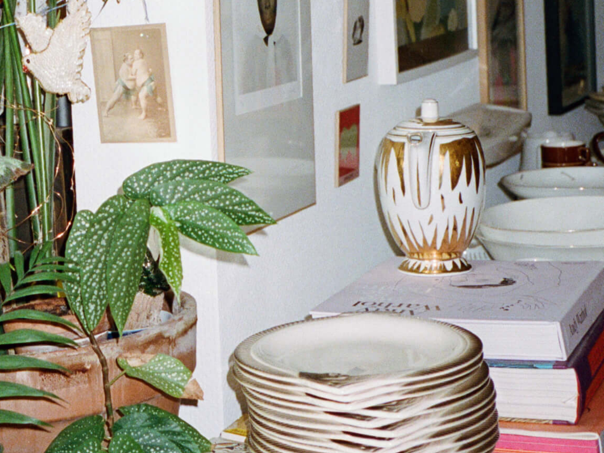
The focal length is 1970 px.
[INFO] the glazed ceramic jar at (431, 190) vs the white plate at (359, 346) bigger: The white plate
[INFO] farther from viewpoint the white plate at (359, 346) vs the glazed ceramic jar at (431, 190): The glazed ceramic jar
